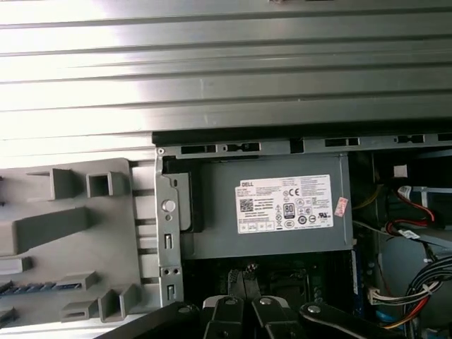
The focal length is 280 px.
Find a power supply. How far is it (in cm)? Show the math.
Pixel: (272, 212)
Edges: (202, 209), (343, 200)
Size in the image = √((343 − 202)² + (209 − 200)²) = 141 px
Real size ≈ 11.4 cm
Distance = focal length × real size / size in the image = 280 × 11.4 / 141 = 22.6 cm
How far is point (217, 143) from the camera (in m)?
0.215
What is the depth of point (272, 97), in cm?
38.4
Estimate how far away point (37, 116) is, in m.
0.378
